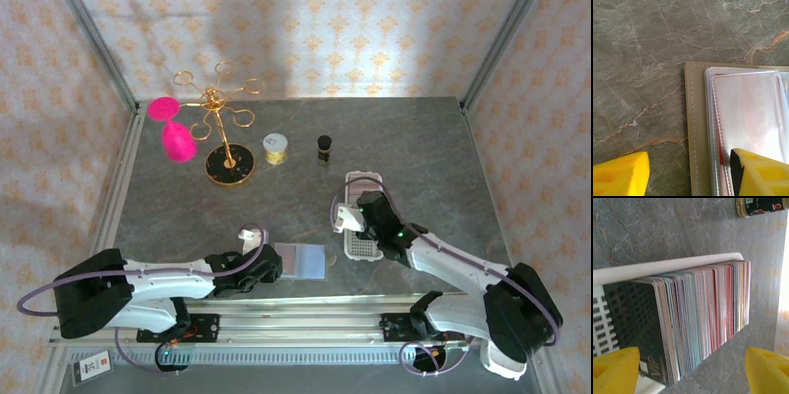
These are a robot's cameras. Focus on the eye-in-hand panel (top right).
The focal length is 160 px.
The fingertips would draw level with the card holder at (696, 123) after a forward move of 1.8 centimeters.
